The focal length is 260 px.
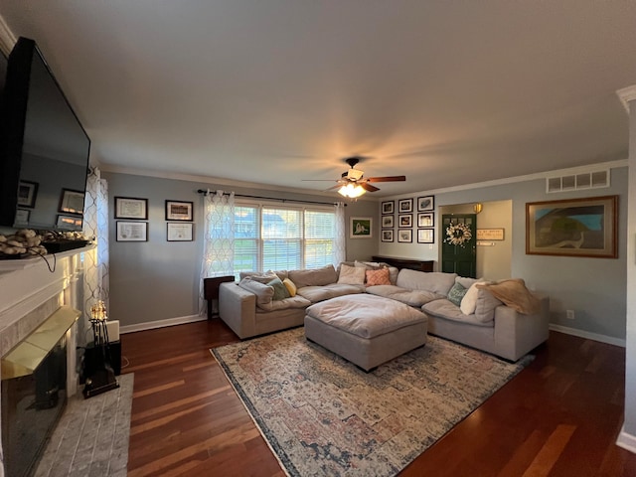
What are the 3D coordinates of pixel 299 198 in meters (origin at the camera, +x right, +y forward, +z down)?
(-0.38, 5.36, -0.83)

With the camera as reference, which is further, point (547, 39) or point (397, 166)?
point (397, 166)

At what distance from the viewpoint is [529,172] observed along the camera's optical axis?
3910 mm

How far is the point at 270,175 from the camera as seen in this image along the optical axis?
162 inches

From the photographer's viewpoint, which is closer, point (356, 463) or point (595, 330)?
point (356, 463)

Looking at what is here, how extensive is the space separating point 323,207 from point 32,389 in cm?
476

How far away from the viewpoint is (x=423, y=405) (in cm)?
215

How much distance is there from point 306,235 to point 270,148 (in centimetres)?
282

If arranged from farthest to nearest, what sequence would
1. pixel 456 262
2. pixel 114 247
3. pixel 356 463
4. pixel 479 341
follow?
pixel 456 262 → pixel 114 247 → pixel 479 341 → pixel 356 463

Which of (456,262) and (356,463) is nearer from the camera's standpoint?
(356,463)

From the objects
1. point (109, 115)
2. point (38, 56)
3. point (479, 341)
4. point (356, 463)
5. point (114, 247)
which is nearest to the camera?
point (38, 56)

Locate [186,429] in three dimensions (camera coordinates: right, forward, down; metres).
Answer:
(-0.97, 1.91, 1.40)

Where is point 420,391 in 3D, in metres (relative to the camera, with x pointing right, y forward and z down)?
(0.93, 2.36, 1.38)

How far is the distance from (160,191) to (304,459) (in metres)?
3.91

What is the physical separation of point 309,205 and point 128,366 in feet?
12.7

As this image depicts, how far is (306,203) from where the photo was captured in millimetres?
5441

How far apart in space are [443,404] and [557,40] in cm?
252

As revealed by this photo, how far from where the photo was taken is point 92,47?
134 centimetres

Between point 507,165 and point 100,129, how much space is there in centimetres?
469

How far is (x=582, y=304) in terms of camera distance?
3.61 meters

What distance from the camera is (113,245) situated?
366cm

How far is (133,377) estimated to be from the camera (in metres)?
2.59

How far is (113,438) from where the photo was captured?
5.94 feet
